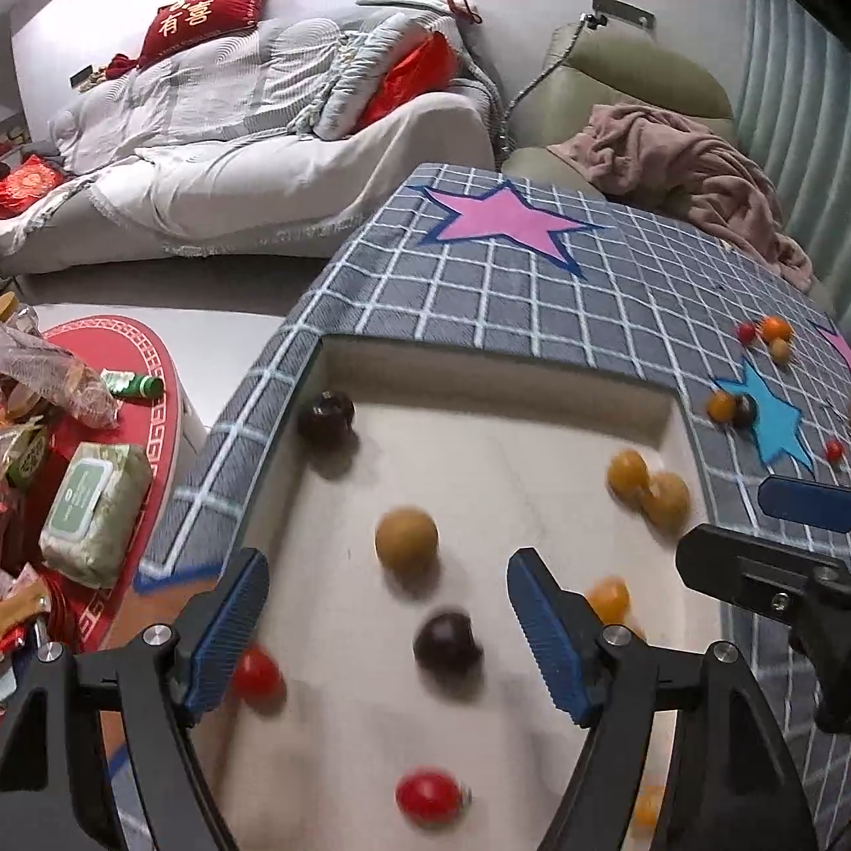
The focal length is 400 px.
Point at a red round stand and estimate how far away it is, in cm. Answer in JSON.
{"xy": [105, 341], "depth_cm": 57.8}
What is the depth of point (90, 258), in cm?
119.9
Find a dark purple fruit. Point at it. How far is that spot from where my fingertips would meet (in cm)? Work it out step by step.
Where the fingertips would meet: at (387, 552), depth ≈ 13.1 cm
Dark purple fruit: at (323, 423), depth ≈ 19.3 cm
Ahead = object depth - fingertip depth = 19.3 - 13.1 = 6.2 cm
Right of the fingertips ≈ -3.1 cm
Down from the fingertips ≈ -4.6 cm
Total distance = √(ahead² + right² + down²) = √(6.2² + (-3.1)² + (-4.6)²) = 8.3 cm
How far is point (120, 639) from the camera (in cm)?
14.4
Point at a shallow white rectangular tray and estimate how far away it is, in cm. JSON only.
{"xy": [501, 447], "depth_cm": 20.5}
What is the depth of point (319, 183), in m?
0.824
